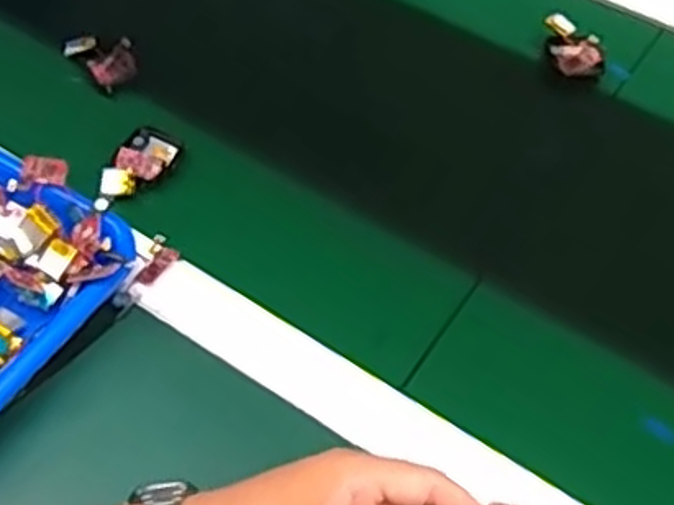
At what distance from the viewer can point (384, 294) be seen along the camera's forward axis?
0.565 meters

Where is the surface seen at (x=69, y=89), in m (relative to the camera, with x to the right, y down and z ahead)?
(-0.189, -0.115, 0.657)

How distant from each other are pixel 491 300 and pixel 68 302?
0.244 m

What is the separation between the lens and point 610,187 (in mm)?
818

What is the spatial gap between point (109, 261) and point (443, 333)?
19.3cm

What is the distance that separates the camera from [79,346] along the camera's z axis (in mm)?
511

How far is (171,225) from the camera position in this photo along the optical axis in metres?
0.568

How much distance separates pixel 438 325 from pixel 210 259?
5.47 inches

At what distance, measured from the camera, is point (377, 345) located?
1.777 feet

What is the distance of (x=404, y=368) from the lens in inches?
20.89

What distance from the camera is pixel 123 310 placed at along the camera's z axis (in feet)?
1.725

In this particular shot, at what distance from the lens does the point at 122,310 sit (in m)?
0.525

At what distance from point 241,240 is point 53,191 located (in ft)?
0.379

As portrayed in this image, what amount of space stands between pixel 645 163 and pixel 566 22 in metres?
0.172

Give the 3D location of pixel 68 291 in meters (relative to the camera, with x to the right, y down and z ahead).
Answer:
(-0.147, 0.021, 0.504)

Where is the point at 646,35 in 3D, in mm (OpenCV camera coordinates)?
(222, -157, 726)

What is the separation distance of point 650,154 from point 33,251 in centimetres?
52.6

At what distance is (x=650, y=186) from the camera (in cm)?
84.2
